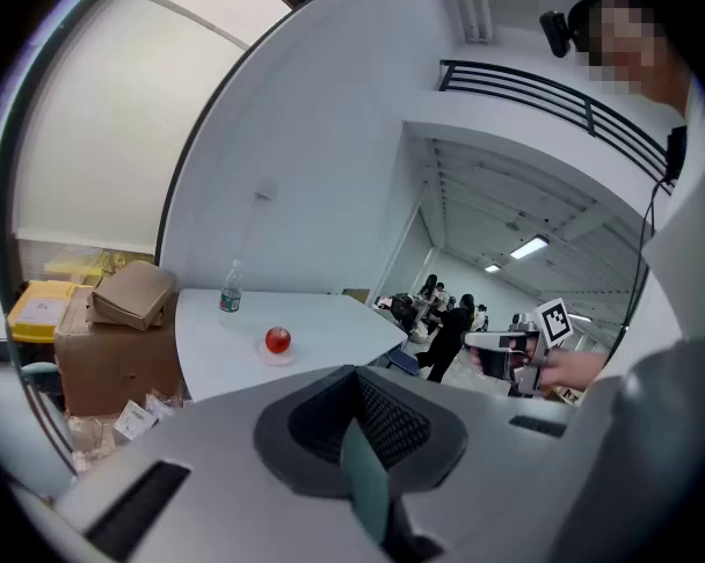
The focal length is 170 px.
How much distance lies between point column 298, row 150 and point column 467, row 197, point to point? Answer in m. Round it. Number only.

2.70

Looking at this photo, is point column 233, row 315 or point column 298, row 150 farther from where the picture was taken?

point column 298, row 150

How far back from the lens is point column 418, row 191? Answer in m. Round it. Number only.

2.15

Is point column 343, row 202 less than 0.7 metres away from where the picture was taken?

No

